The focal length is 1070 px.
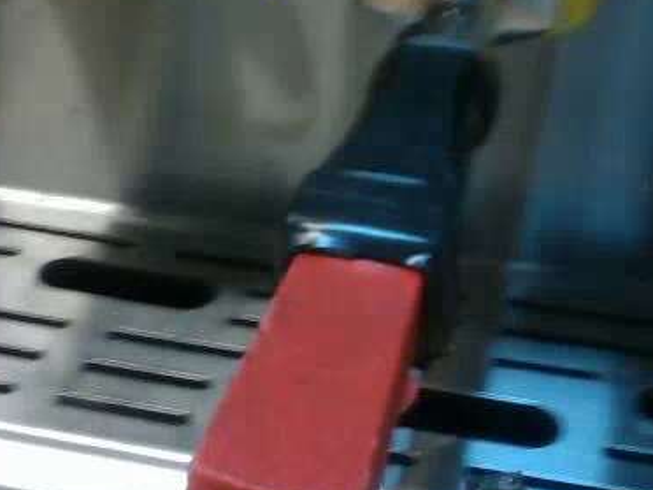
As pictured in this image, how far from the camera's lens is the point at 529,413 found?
0.909 feet

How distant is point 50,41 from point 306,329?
0.236 metres

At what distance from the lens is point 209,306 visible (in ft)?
1.052

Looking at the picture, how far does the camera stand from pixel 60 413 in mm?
276

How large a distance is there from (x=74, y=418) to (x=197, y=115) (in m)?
0.113

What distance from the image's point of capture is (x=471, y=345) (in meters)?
0.301

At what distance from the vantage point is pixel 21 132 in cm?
36.3

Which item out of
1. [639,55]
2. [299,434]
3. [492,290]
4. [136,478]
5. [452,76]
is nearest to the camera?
[299,434]

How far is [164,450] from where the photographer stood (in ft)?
0.865

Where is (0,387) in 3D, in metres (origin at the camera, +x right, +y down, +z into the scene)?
(-0.087, 0.038, 0.288)

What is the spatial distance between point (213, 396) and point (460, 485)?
0.235ft

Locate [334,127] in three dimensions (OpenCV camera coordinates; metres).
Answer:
(0.002, -0.036, 0.334)

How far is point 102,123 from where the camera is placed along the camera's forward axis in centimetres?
35.5

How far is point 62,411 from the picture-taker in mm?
276

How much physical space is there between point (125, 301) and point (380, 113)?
0.165m

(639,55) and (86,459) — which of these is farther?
(639,55)

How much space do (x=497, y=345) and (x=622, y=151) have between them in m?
0.067

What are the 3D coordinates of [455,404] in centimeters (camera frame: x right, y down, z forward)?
(3.4, 4.2, 28.2)

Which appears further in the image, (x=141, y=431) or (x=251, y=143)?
(x=251, y=143)

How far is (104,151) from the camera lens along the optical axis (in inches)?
14.16

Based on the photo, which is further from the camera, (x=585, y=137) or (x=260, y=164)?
(x=260, y=164)

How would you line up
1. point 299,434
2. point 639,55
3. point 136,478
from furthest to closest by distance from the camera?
point 639,55 → point 136,478 → point 299,434

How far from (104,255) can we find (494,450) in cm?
14.7
